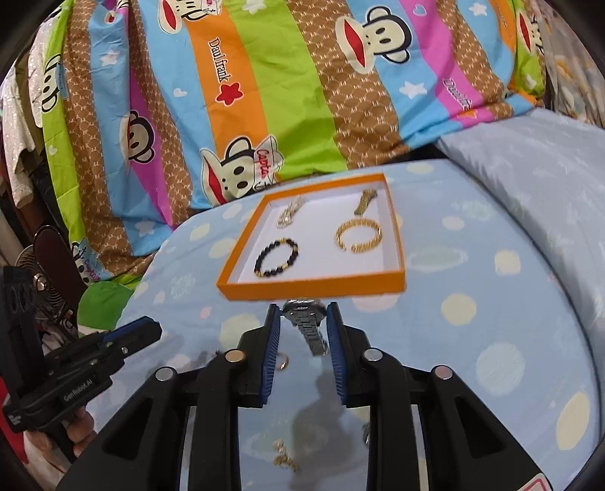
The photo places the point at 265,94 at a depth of 45.4 cm.
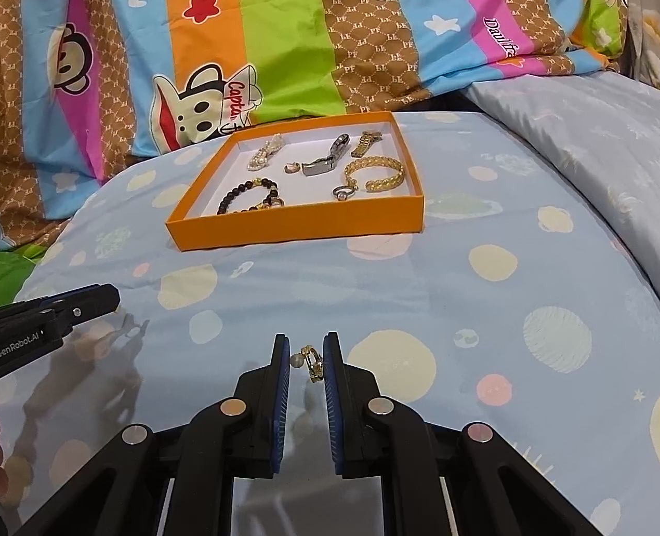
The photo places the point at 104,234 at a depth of 32.0 cm.
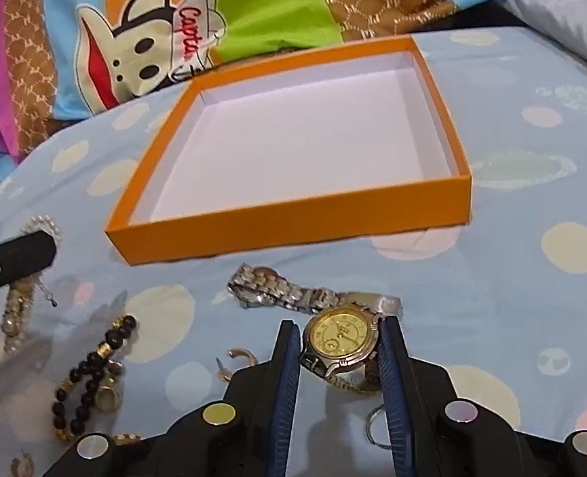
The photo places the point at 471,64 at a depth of 32.9 cm.
